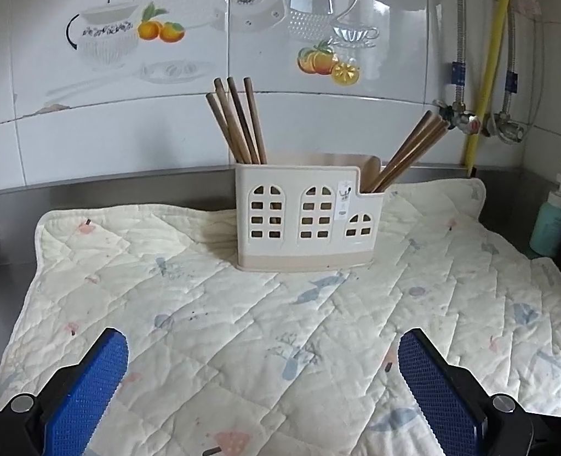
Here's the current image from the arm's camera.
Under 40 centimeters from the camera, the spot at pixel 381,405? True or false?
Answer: True
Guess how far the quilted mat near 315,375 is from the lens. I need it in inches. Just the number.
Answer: 11.1
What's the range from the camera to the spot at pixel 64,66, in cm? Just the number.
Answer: 36.3
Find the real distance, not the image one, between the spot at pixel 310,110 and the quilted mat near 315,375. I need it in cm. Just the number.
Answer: 36.7
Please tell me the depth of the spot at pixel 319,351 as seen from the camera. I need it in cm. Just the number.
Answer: 31.1
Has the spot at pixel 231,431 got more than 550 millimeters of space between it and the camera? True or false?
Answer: False
